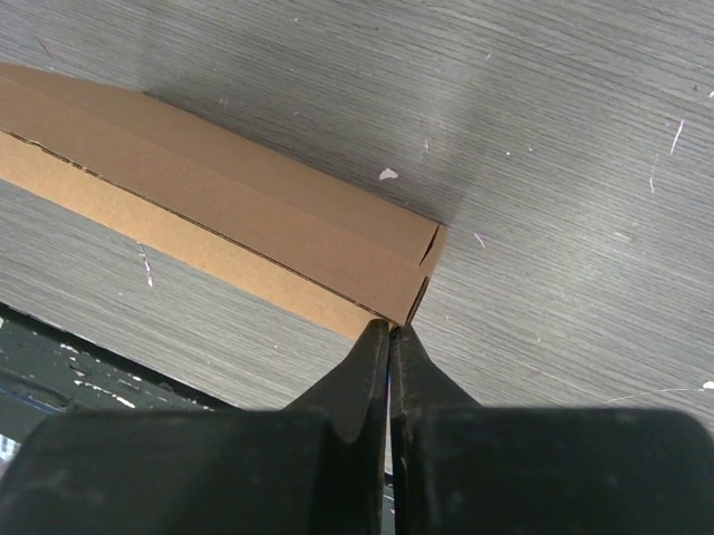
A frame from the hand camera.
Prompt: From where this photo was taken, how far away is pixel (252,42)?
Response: 27.7 centimeters.

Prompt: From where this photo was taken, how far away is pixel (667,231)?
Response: 24.9 centimeters.

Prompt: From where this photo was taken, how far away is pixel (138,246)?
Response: 33.1 centimeters.

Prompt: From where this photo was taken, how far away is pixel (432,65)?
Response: 25.7 centimeters.

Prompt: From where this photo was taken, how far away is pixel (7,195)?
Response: 34.6 centimeters.

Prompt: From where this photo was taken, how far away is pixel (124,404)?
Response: 37.0 centimeters.

